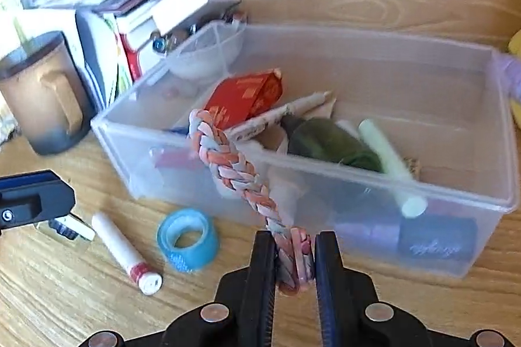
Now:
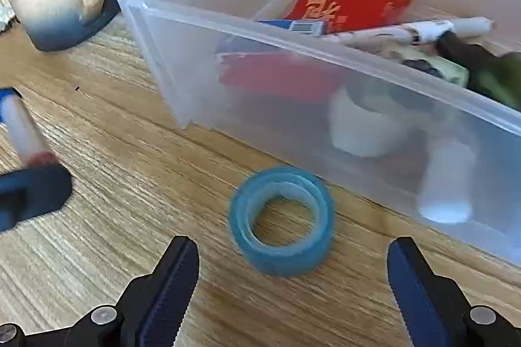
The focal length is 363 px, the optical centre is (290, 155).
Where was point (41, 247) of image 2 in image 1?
[51, 273]
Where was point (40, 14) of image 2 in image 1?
[39, 129]
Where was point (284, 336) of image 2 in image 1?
[192, 303]
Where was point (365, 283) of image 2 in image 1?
[238, 270]
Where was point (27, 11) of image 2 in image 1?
[29, 127]
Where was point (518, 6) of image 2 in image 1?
[358, 80]
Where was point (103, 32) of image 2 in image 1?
[83, 142]
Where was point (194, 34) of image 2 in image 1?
[130, 140]
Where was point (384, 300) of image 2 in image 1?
hidden
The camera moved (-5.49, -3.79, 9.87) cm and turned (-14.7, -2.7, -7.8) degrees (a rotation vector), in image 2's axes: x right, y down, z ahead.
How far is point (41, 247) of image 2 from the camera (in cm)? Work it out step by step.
Same point in image 1: (51, 273)
Lens distortion: too large to triangulate
Depth by eye ~ 14.2 cm
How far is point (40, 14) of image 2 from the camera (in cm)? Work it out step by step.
Same point in image 1: (39, 129)
Lens distortion: too large to triangulate
Depth by eye ~ 19.5 cm
